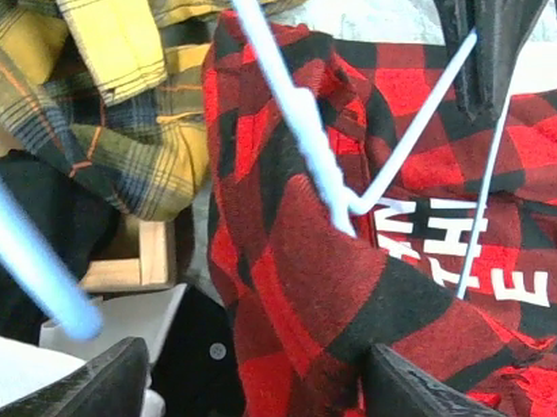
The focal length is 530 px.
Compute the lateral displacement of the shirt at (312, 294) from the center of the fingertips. 1.2 cm right.
